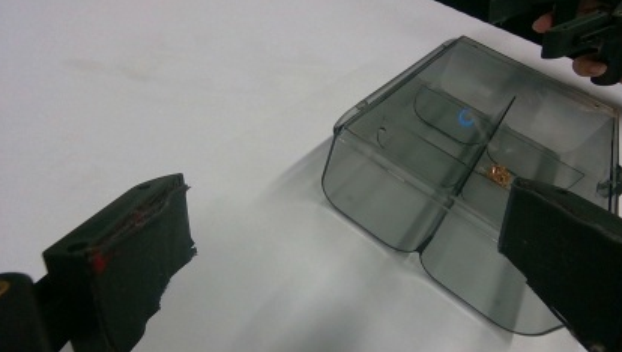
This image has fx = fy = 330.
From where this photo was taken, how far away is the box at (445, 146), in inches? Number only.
9.3
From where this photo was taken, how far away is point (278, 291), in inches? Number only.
5.6
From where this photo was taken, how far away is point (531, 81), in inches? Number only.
9.6
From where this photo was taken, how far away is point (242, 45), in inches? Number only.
11.0
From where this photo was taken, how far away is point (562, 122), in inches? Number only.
9.6
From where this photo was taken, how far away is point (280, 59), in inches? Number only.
10.9
